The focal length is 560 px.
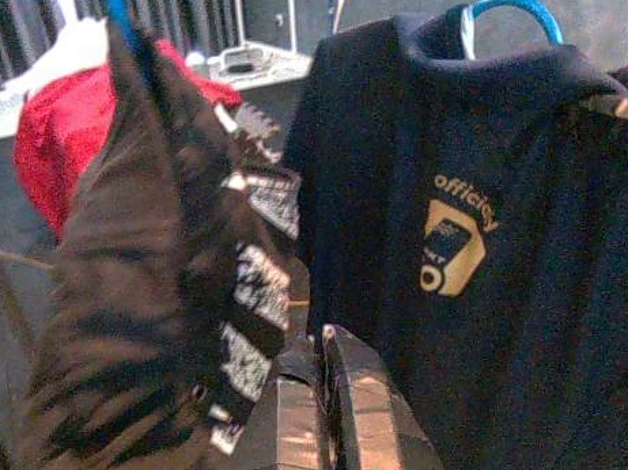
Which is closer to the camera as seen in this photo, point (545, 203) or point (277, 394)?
point (277, 394)

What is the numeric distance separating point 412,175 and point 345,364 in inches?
12.34

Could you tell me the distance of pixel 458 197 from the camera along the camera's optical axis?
368 millimetres

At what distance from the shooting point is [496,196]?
0.35m

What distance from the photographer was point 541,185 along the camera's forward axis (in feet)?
1.08

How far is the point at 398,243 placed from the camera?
416 mm

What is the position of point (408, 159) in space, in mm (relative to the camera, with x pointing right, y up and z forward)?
(65, 52, 389)

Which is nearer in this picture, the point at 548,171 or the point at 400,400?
the point at 400,400

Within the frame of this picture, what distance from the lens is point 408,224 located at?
405 mm

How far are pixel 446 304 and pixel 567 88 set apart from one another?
17.1 centimetres

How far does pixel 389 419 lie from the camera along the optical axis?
0.260 ft

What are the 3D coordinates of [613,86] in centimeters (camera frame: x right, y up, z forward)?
(14.5, 7.2, 28.0)

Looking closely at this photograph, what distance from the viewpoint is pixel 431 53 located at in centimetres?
37.0

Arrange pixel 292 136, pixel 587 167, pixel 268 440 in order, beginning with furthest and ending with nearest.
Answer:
pixel 292 136 → pixel 587 167 → pixel 268 440

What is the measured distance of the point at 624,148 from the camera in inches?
11.26

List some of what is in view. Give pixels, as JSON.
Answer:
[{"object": "black garment", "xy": [159, 332]}]

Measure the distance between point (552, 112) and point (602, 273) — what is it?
9.6 centimetres

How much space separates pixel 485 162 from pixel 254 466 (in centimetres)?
30.6
